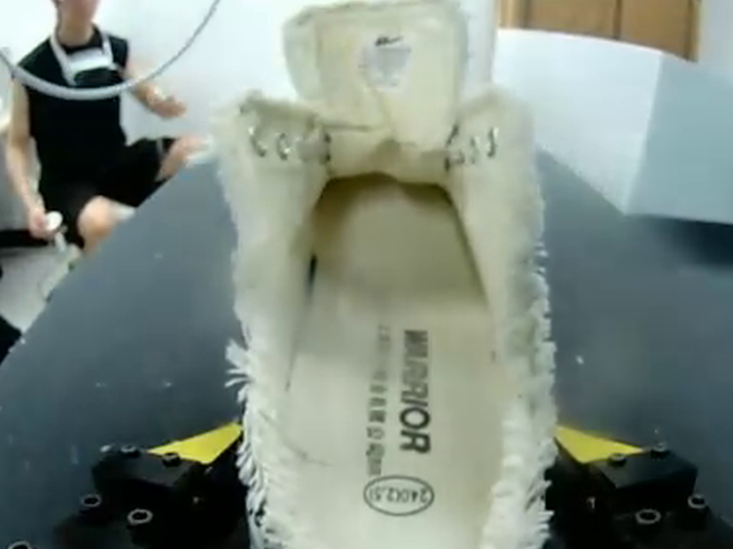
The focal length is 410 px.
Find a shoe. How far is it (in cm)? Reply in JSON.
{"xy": [399, 211], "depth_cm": 17.8}
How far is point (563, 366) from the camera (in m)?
0.165
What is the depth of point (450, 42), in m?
0.150
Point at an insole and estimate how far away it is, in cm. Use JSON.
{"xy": [391, 409], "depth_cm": 11.6}
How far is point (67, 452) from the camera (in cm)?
10.8
